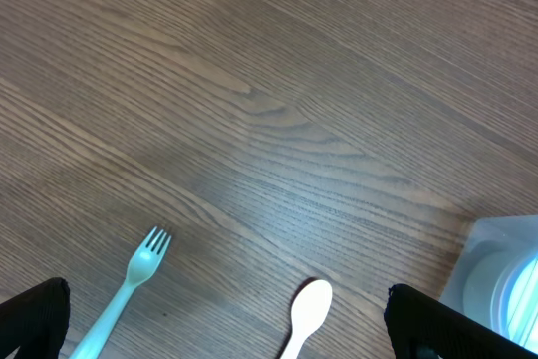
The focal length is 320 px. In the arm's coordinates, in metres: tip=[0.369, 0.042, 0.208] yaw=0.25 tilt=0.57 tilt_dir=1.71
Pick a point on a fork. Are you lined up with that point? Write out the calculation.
Fork: pixel (147, 255)
Spot straight below the gripper: (211, 240)
Gap right in the image: about -0.058 m
Gap up in the image: about -0.014 m
Image right, in the arm's axes = (cos(yaw), sin(yaw)) = (cos(0.25), sin(0.25)) = (0.969, 0.247)
Image up, in the arm's axes = (-sin(yaw), cos(yaw)) = (-0.247, 0.969)
Move = gap right * image right + gap up * image up = -0.058 * (0.969, 0.247) + (-0.014) * (-0.247, 0.969) = (-0.053, -0.028) m
New position = tip + move = (0.369, 0.042) + (-0.053, -0.028) = (0.316, 0.014) m
Distance to move = sqrt((-0.053)^2 + (-0.028)^2) = 0.060 m
Lined up (within 0.02 m)? 0.060 >= 0.02, so no
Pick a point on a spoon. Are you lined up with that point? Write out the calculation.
Spoon: pixel (312, 302)
Spot straight below the gripper: (211, 240)
Gap right in the image: about 0.096 m
Gap up in the image: about -0.057 m
Image right, in the arm's axes = (cos(yaw), sin(yaw)) = (cos(0.25), sin(0.25)) = (0.969, 0.247)
Image up, in the arm's axes = (-sin(yaw), cos(yaw)) = (-0.247, 0.969)
Move = gap right * image right + gap up * image up = 0.096 * (0.969, 0.247) + (-0.057) * (-0.247, 0.969) = (0.107, -0.032) m
New position = tip + move = (0.369, 0.042) + (0.107, -0.032) = (0.476, 0.010) m
Distance to move = sqrt(0.107^2 + (-0.032)^2) = 0.112 m
Lined up (within 0.02 m)? 0.112 >= 0.02, so no
